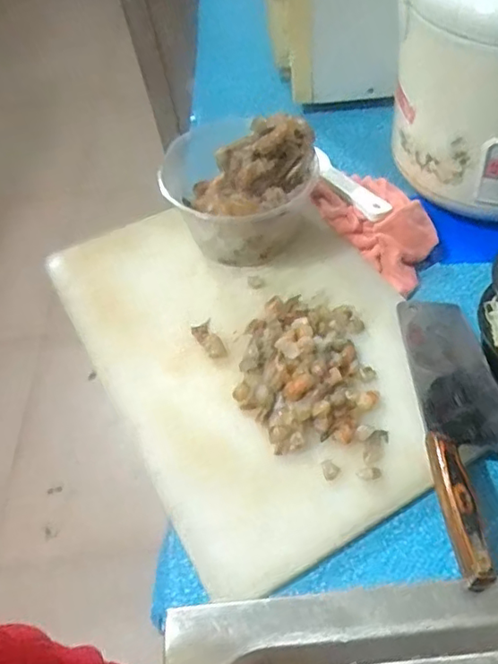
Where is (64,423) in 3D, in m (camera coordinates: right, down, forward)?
(-0.436, 0.219, 1.448)

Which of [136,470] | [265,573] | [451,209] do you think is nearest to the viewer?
[265,573]

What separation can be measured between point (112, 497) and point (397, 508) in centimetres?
95.2

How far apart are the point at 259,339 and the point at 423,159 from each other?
28.4 centimetres

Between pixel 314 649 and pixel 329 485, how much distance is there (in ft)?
0.427

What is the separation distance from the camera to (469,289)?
629 mm

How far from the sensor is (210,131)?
2.069 ft

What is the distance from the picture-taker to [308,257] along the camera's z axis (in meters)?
0.657

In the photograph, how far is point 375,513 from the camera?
1.545 feet

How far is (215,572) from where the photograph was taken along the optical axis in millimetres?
453

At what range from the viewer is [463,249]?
667 millimetres

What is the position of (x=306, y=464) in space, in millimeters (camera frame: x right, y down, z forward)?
(50, 113, 499)

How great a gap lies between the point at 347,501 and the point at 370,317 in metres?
0.198

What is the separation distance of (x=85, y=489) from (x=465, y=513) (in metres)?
1.060

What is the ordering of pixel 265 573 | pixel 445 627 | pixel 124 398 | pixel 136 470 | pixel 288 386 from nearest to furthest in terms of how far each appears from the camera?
pixel 445 627, pixel 265 573, pixel 288 386, pixel 124 398, pixel 136 470

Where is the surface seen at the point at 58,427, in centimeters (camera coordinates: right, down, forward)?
(-45.0, 22.9, 144.8)

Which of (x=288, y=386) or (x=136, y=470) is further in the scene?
(x=136, y=470)

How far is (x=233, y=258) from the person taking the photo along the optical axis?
634 mm

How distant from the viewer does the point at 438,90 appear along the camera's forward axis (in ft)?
2.002

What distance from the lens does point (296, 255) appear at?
2.153 ft

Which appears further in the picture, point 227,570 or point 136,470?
point 136,470

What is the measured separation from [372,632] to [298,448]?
163 mm

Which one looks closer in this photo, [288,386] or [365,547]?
[365,547]
